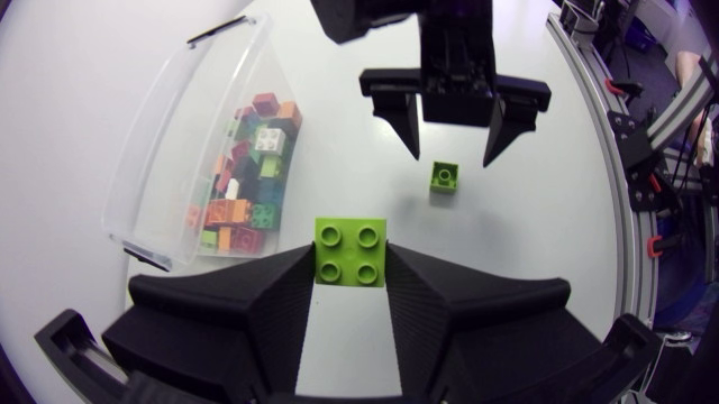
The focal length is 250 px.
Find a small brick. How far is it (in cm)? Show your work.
Location: (444, 177)
Edges: (443, 194), (445, 162)
Apparent span = sqrt((445 - 443)^2 + (194 - 162)^2) = 32 px
True span: about 3.8 cm
Distance = focal length * true span / apparent span = 250 * 3.8 / 32 = 29.7 cm
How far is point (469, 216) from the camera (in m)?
0.275
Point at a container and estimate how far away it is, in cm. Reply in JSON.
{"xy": [157, 147], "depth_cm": 27.0}
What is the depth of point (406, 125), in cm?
21.9
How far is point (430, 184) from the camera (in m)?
0.278
